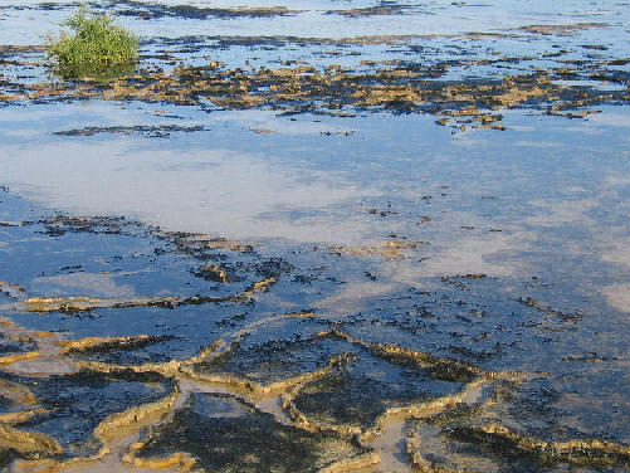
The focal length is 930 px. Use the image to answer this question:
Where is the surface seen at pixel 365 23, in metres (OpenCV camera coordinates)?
(1.14, -4.84, 21.11)

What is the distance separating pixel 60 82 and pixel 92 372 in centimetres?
1002

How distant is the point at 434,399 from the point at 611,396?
94 centimetres

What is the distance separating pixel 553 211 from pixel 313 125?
4185mm

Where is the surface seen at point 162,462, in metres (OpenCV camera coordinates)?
(-0.70, 1.04, 4.27)

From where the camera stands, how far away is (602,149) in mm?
10328

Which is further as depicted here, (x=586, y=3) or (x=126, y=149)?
(x=586, y=3)

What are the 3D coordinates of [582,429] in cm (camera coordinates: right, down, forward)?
(131, 95, 452)

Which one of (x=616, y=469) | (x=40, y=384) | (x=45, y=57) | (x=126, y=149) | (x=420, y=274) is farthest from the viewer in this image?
(x=45, y=57)

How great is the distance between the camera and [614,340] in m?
5.53

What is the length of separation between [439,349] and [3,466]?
2.48 meters

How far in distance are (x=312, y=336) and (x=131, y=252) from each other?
1981mm

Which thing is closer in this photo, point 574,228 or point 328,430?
point 328,430

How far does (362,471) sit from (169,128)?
7671mm

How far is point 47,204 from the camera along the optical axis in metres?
8.18

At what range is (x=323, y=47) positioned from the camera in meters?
17.5

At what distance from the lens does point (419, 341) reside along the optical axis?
5498 mm

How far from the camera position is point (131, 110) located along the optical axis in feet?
40.6

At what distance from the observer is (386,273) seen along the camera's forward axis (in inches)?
259

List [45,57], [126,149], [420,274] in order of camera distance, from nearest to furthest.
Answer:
1. [420,274]
2. [126,149]
3. [45,57]

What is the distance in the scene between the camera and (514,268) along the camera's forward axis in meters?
6.68

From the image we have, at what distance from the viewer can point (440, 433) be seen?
4533 millimetres

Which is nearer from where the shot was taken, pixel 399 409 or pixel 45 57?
pixel 399 409
